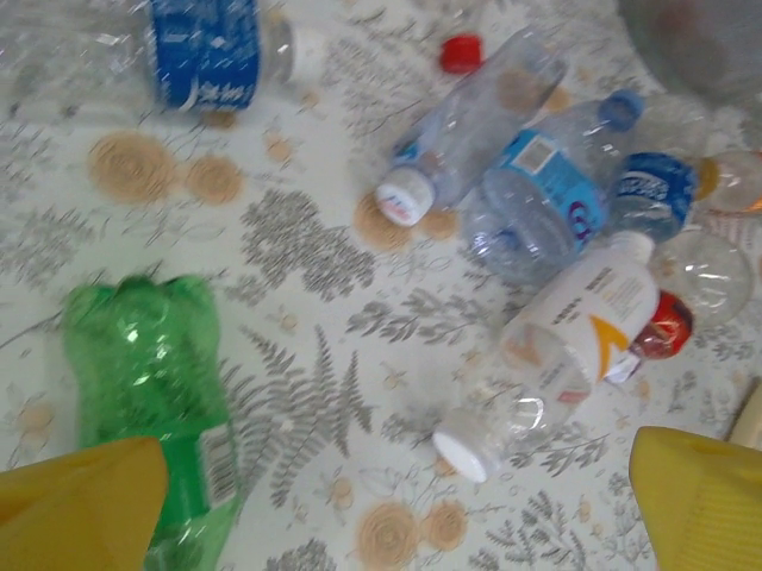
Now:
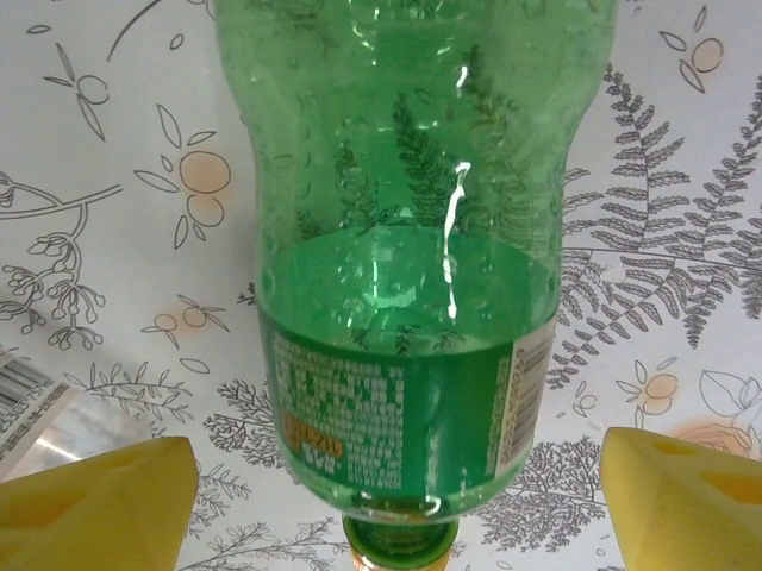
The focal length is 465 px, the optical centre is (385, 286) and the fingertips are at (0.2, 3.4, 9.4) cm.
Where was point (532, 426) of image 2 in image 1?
[230, 488]
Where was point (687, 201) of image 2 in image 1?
[309, 381]
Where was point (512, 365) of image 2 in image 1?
[203, 442]
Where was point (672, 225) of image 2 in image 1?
[306, 394]
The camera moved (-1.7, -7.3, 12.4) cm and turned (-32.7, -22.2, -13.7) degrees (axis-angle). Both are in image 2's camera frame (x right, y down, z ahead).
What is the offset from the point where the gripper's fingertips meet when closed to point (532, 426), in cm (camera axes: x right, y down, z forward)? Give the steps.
Match in image 1: (230, 488)
Lens distortion: small
Without the rotation = (230, 488) rotated by (32.7, 22.2, 13.7) degrees = (414, 190)
Shift in y = 190 - 426 = -236 px
Pixels from centre = 190 - 286 = -96 px
Depth = (focal length * move down - pixels from centre * move ahead) / shift = (465 * (-7.3) - (-96) * 12.4) / (-236) = (-3394.5 - (-1190.4)) / (-236) = -2204.1 / (-236) = 9.3 cm
Right of the camera = (x - centre x) * depth / focal length = (532 - 385) * 9.3 / 465 = 2.9 cm
Down from the camera = (y - centre y) * depth / focal length = (426 - 286) * 9.3 / 465 = 2.8 cm
Offset = (right, down, depth) - fingertips = (2.9, 2.8, 9.3) - (0.2, 3.4, 9.4) = (2.7, -0.6, -0.1) cm
If I closed now, would that point be between the fingertips? maybe
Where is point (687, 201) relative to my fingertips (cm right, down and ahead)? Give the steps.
Match in image 1: (309, 381)
Lens distortion: small
Without the rotation = (309, 381) rotated by (32.7, 22.2, 13.7) degrees = (509, 105)
Shift in x = 509 - 687 = -178 px
Pixels from centre = 509 - 385 = 124 px
Depth = (focal length * move right - pixels from centre * move ahead) / shift = (465 * (-1.7) - 124 * 12.4) / (-178) = (-790.5 - 1537.6) / (-178) = -2328.1 / (-178) = 13.1 cm
Right of the camera = (x - centre x) * depth / focal length = (687 - 385) * 13.1 / 465 = 8.5 cm
Down from the camera = (y - centre y) * depth / focal length = (201 - 286) * 13.1 / 465 = -2.4 cm
Offset = (right, down, depth) - fingertips = (8.5, -2.4, 13.1) - (0.2, 3.4, 9.4) = (8.3, -5.8, 3.7) cm
If I closed now, would that point be between the fingertips? no
